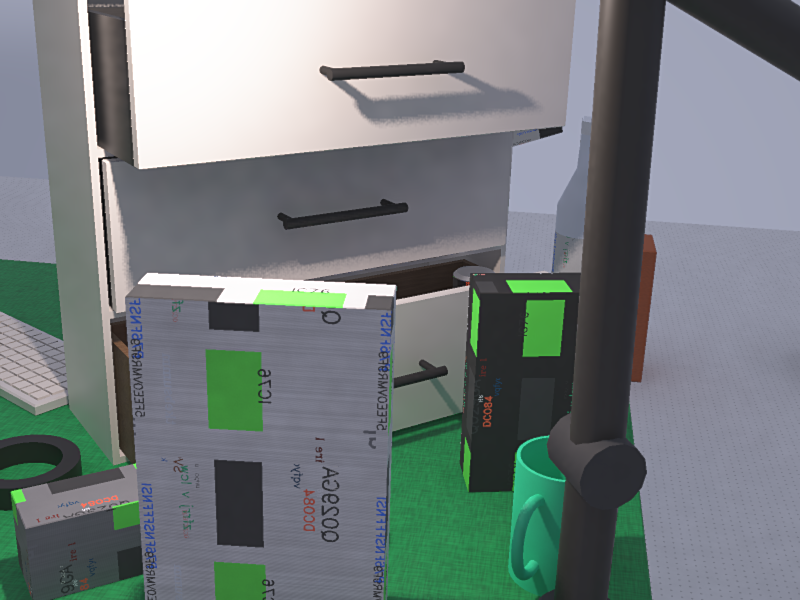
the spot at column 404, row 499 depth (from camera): 101.2 cm
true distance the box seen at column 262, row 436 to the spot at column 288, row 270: 35.7 cm
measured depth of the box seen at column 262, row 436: 76.0 cm
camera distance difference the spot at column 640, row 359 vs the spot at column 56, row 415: 236.5 cm
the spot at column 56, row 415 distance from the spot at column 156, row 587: 41.2 cm
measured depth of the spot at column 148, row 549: 80.1 cm
